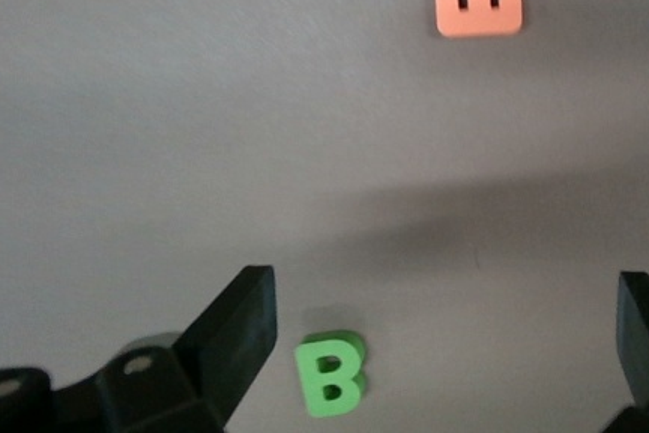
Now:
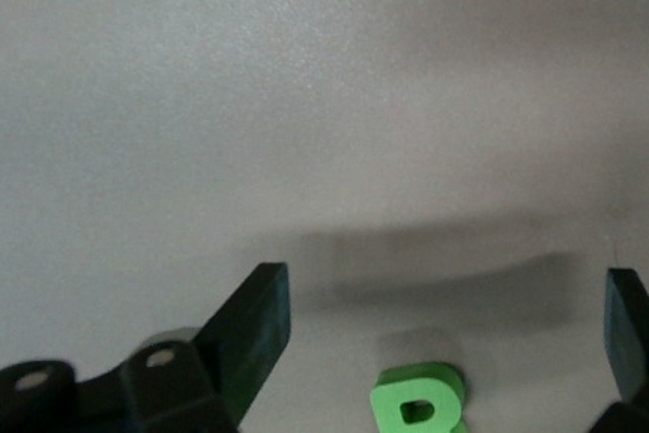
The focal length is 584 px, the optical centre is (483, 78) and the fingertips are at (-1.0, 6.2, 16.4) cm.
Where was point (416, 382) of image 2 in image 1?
[329, 342]
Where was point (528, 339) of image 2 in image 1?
[415, 313]
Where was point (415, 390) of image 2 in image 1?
[328, 348]
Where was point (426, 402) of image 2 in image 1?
[335, 357]
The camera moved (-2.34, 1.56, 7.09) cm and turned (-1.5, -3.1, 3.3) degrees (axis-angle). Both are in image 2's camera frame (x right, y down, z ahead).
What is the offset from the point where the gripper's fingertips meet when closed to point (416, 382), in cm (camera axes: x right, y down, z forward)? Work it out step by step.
In image 1: (329, 342)
Lens distortion: small
Corrected for the turn = (329, 342) rotated by (1.5, 3.1, -3.3) degrees = (378, 328)
Parallax in y = 328 - 382 = -54 px
Pixels from centre = 328 - 78 = 250 px
Depth = (focal length · move down - pixels from centre · move ahead) / parallax = (584 · 1.56 - 250 · 7.09) / (-54) = (911.04 - 1772.5) / (-54) = -861.46 / (-54) = 16.0 cm
Right of the camera = (x - centre x) · depth / focal length = (416 - 483) · 16.0 / 584 = -1.8 cm
Down from the camera = (y - centre y) · depth / focal length = (382 - 78) · 16.0 / 584 = 8.3 cm
Offset = (right, down, depth) - fingertips = (-1.8, 8.3, 16.0) - (-1.0, 6.2, 16.4) = (-0.8, 2.1, -0.4) cm
If I closed now, would that point be between the fingertips? no
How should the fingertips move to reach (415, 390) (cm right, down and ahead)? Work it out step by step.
In image 1: (328, 348)
Lens distortion: small
Corrected for the turn = (328, 348) rotated by (1.5, 3.1, -3.3) degrees = (378, 334)
Parallax in y = 334 - 390 = -56 px
Pixels from centre = 334 - 78 = 256 px
Depth = (focal length · move down - pixels from centre · move ahead) / parallax = (584 · 1.56 - 256 · 7.09) / (-56) = (911.04 - 1815.04) / (-56) = -904 / (-56) = 16.1 cm
Right of the camera = (x - centre x) · depth / focal length = (415 - 483) · 16.1 / 584 = -1.9 cm
Down from the camera = (y - centre y) · depth / focal length = (390 - 78) · 16.1 / 584 = 8.6 cm
Offset = (right, down, depth) - fingertips = (-1.9, 8.6, 16.1) - (-1.0, 6.2, 16.4) = (-0.9, 2.4, -0.3) cm
If I closed now, would that point be between the fingertips? no
